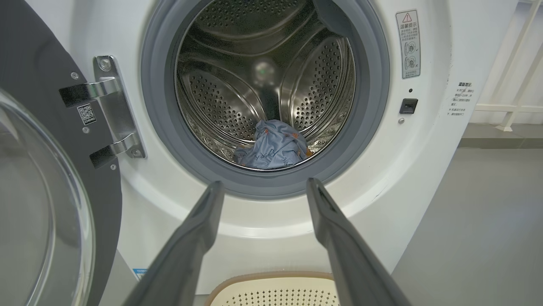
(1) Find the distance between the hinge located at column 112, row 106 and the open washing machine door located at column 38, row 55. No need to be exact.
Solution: approx. 9 centimeters
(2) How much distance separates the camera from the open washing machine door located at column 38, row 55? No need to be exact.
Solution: approx. 17 centimeters
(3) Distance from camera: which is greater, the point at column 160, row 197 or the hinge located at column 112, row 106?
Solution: the point at column 160, row 197
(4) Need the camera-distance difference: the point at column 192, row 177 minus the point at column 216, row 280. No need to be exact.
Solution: approx. -11 centimeters
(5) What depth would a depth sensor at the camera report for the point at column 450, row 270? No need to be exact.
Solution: approx. 53 centimeters
